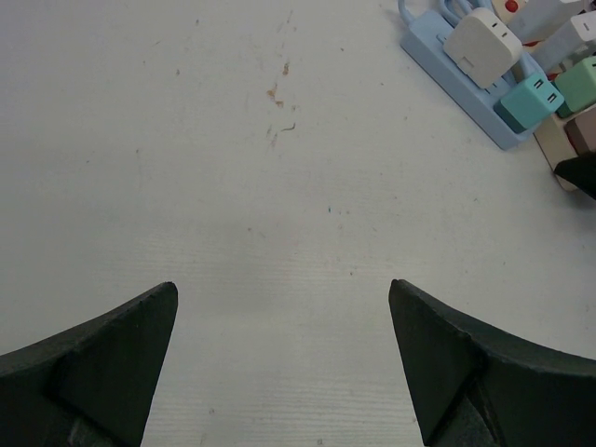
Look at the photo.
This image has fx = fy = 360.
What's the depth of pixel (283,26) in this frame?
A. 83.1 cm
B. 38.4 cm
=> B. 38.4 cm
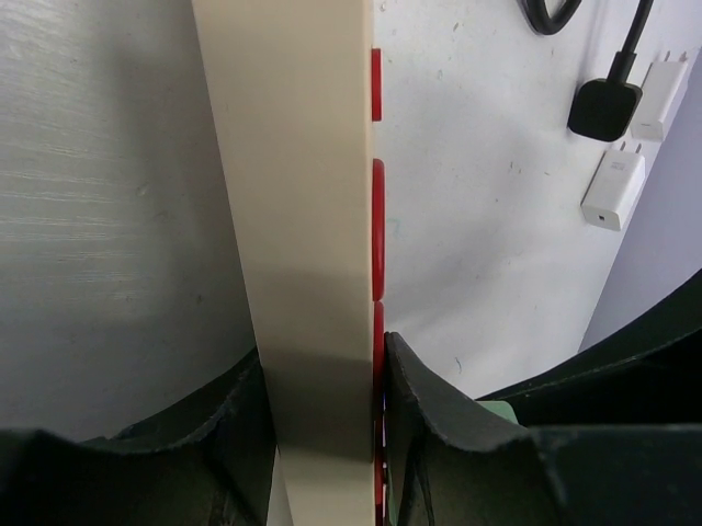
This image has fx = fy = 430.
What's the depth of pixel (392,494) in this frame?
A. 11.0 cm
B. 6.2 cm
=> A. 11.0 cm
